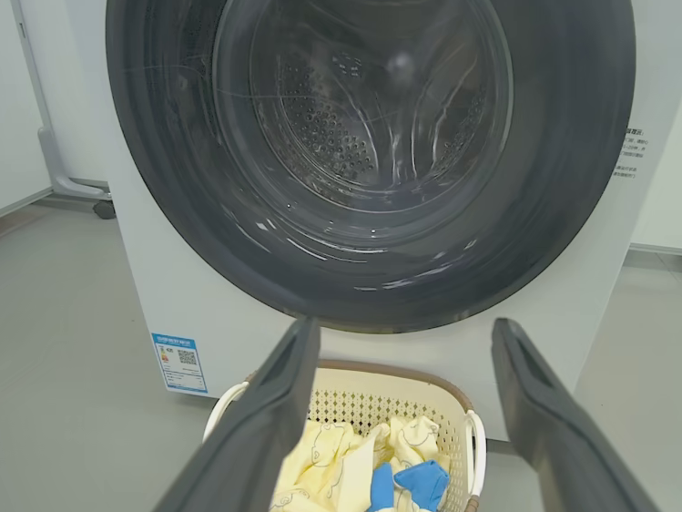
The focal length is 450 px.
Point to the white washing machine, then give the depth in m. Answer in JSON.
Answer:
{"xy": [679, 66], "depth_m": 0.344}

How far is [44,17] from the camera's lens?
3.768ft

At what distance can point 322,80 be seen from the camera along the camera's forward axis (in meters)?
0.481

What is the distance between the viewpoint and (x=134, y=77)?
1.484 ft

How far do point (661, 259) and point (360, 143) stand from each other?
3.505ft

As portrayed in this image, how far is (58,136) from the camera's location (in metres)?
1.298

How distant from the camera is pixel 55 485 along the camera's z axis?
0.603 meters

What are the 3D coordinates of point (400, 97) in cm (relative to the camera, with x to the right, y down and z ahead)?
(6.2, -16.5, 46.4)

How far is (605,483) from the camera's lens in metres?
0.059

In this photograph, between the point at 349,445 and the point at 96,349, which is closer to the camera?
the point at 349,445

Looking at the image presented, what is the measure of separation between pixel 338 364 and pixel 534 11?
17.72 inches

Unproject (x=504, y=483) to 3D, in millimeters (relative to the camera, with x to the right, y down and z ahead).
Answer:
(220, 308, 574)

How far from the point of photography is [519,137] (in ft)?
1.310

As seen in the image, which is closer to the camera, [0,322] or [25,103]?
[0,322]

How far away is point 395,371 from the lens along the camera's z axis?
576 mm

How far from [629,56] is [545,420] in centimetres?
35.5

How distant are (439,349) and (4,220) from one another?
1290 mm

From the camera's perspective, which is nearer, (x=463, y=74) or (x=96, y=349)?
(x=463, y=74)
